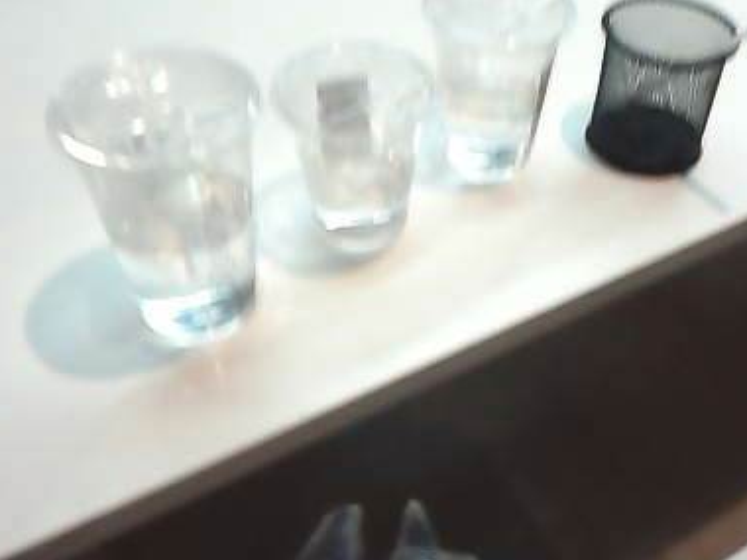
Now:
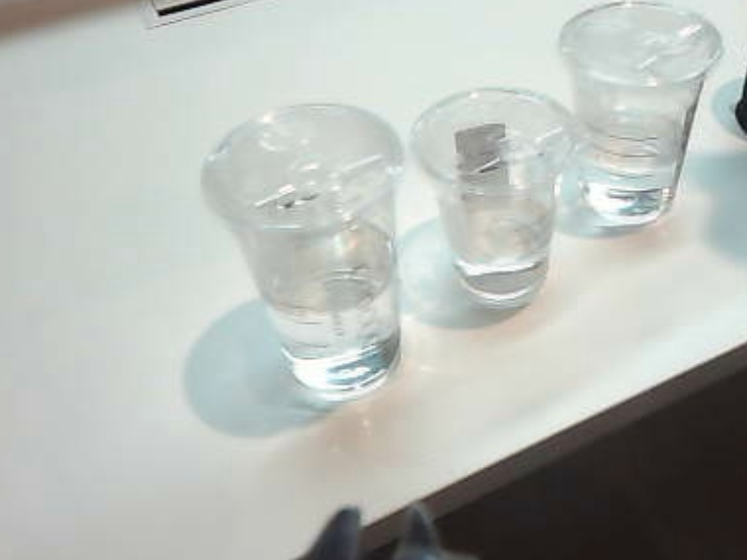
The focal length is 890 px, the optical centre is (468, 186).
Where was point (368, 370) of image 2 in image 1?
[222, 313]
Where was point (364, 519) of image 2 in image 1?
[214, 458]
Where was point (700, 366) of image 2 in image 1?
[545, 312]
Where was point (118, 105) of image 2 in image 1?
out of view
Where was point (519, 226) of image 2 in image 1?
[378, 177]
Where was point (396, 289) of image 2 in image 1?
[252, 235]
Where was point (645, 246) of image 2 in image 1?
[500, 202]
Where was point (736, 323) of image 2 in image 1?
[579, 273]
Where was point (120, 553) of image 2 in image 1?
out of view
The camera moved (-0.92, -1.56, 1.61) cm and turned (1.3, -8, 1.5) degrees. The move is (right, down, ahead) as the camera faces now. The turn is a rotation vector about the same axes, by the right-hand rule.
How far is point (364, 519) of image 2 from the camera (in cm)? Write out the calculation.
Same point in image 1: (214, 458)
Lens distortion: small
Without the rotation = (214, 458) rotated by (-1.3, 8, -1.5) degrees = (350, 477)
Parallax in y = 477 - 519 = -42 px
Pixels from centre = 477 - 186 = 291 px
Depth = (focal length * move down - pixels from centre * move ahead) / parallax = (890 * (-1.56) - 291 * 1.61) / (-42) = (-1388.4 - 468.51) / (-42) = -1856.91 / (-42) = 44.2 cm
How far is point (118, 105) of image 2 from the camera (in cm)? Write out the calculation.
Same point in image 1: out of view, so can't triangulate
Depth by eye ≈ 72.7 cm
